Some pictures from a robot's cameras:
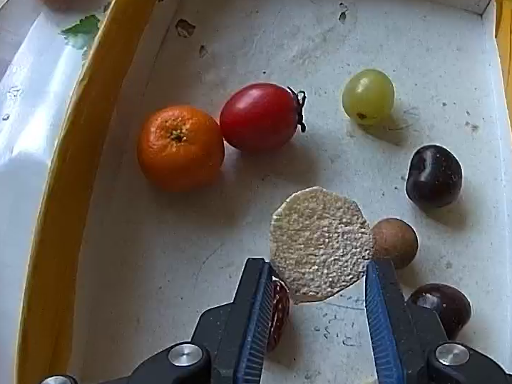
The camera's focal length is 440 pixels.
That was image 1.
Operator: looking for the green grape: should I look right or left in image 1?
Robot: right
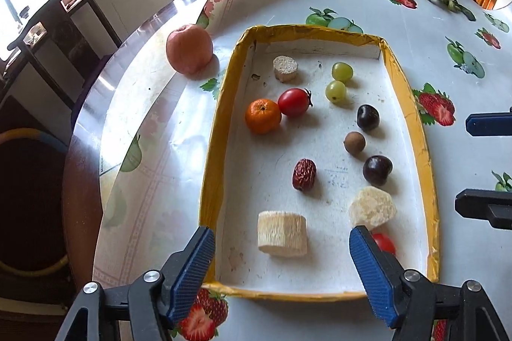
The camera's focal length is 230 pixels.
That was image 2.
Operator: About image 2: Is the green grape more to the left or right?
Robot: right
